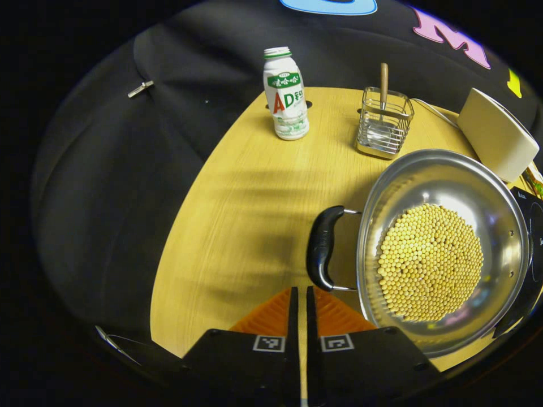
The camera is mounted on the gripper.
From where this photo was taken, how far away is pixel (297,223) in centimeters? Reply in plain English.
22.7cm, roughly.

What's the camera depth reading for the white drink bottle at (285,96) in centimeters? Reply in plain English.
It's 23.0cm away.

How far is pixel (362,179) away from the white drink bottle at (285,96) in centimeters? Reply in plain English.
roughly 18.4cm

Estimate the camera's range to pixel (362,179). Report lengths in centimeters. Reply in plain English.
About 23.9cm.

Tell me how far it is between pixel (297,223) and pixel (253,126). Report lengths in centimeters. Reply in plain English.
About 27.5cm apart.

